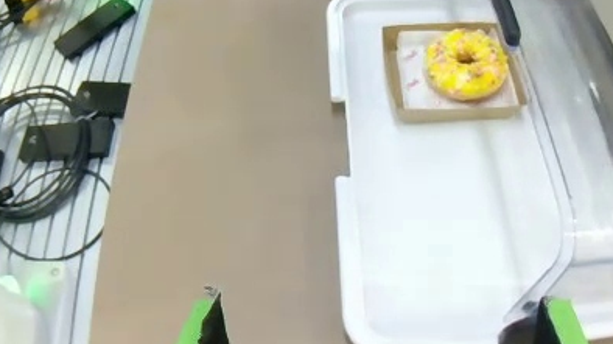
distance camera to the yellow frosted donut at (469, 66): 0.608m.
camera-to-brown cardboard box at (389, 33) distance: 0.647m.
